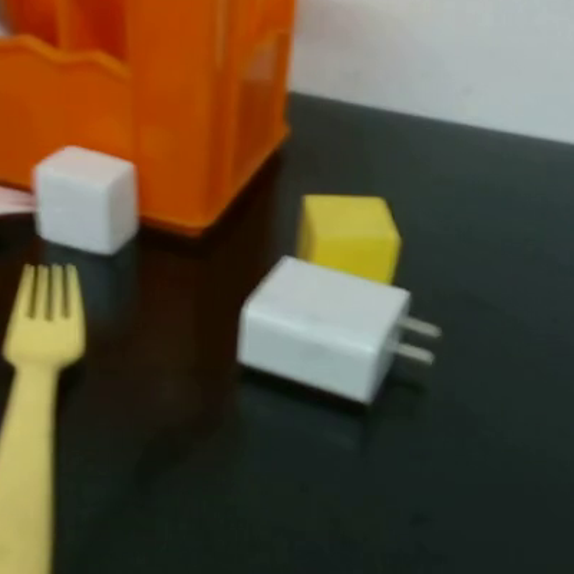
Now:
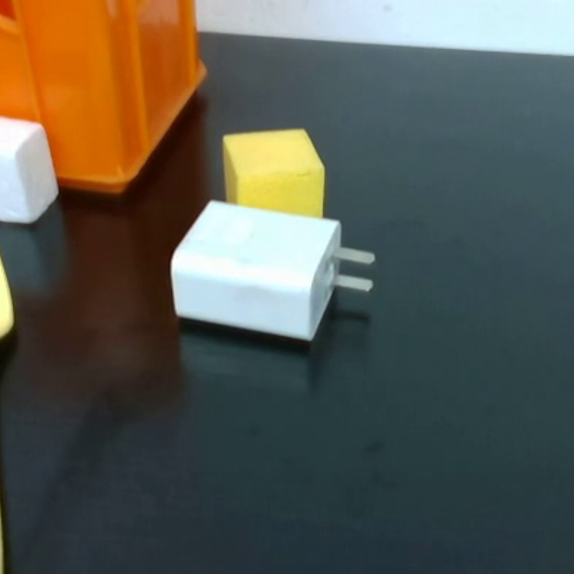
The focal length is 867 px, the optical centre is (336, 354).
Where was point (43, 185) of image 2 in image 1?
[126, 221]
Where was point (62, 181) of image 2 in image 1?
[144, 219]
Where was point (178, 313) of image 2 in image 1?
[242, 362]
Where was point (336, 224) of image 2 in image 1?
[407, 294]
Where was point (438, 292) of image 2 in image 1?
[497, 373]
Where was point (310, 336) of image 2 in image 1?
[368, 400]
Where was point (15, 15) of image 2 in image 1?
[126, 58]
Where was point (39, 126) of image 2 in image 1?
[131, 165]
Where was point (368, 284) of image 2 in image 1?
[429, 356]
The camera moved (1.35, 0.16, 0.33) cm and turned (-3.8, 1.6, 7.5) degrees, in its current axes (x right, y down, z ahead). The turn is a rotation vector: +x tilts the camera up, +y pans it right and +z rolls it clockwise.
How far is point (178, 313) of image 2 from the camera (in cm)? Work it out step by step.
Same point in image 1: (242, 362)
Lens distortion: small
With the camera's turn undone = (242, 362) rotated by (3.8, -1.6, -7.5) degrees = (215, 318)
Disparity in x = 215 - 178 = 37 px
Pixels from centre = 215 - 336 = -121 px
Depth = (focal length × move right - pixels from centre × move ahead) / disparity = (867 × 1.35 - (-121) × 0.33) / 37 = (1170.45 - (-39.93)) / 37 = 1210.38 / 37 = 32.7 cm
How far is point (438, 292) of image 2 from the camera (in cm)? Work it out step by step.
Same point in image 1: (497, 373)
Lens distortion: small
With the camera's turn undone = (497, 373) rotated by (3.8, -1.6, -7.5) degrees = (470, 296)
Disparity in x = 470 - 438 = 32 px
Pixels from centre = 470 - 336 = 134 px
Depth = (focal length × move right - pixels from centre × move ahead) / disparity = (867 × 1.35 - 134 × 0.33) / 32 = (1170.45 - 44.22) / 32 = 1126.23 / 32 = 35.2 cm
